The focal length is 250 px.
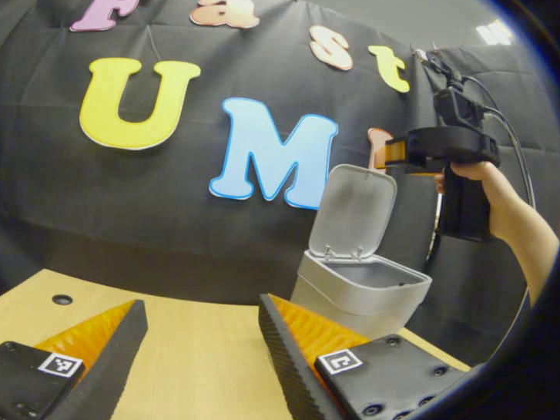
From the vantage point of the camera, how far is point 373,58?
862 millimetres

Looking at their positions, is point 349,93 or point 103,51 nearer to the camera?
point 103,51

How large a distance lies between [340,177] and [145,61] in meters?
0.677

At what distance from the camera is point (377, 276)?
537mm

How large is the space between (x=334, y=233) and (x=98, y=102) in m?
0.742

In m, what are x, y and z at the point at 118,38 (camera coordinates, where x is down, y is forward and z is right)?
(-0.647, 0.487, -0.466)

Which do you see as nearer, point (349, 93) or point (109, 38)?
point (109, 38)

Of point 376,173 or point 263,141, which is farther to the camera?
point 263,141

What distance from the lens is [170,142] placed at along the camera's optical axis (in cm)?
60.3

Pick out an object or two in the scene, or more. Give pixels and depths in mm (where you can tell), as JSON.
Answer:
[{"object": "grey garbage bin", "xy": [360, 290], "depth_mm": 329}, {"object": "wooden table", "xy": [200, 379], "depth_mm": 356}, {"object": "cable", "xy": [511, 133]}]

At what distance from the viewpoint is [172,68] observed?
574 mm

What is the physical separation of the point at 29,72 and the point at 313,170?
105.2 centimetres

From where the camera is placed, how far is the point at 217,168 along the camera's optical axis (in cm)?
66.4

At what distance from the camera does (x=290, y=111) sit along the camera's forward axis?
2.400ft

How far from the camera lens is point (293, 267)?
0.794 meters

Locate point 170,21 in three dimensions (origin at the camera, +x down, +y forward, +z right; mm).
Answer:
(-734, 547, -300)

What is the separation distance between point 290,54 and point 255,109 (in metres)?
0.316

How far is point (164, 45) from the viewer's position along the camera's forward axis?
554 mm
